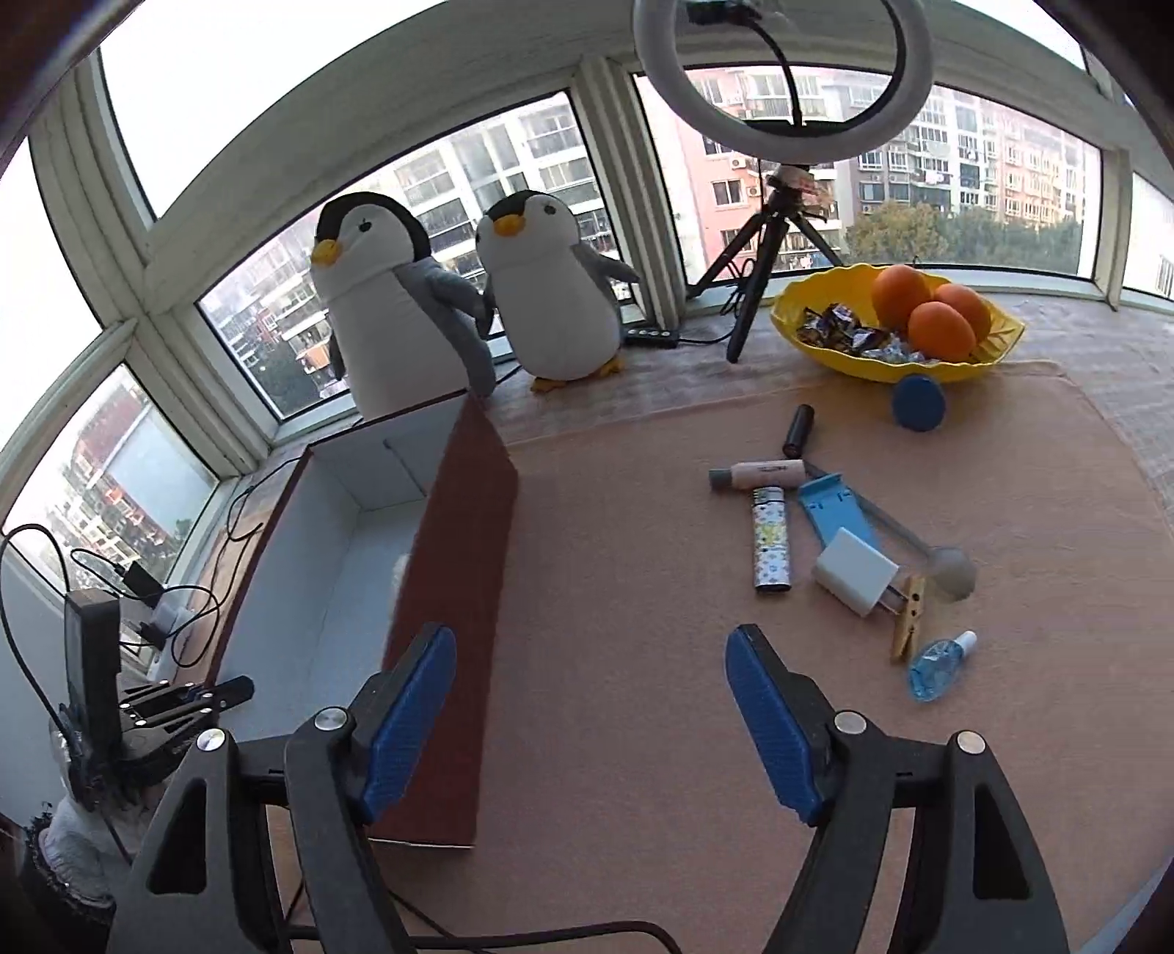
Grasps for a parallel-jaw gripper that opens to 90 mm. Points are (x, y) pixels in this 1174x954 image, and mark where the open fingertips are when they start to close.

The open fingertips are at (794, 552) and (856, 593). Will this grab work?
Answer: No

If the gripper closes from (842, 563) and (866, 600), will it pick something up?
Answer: No

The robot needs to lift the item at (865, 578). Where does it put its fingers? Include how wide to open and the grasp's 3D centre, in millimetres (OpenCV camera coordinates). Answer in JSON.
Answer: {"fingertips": [[795, 554], [907, 609]], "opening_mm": 85, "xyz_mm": [165, 44, 248]}

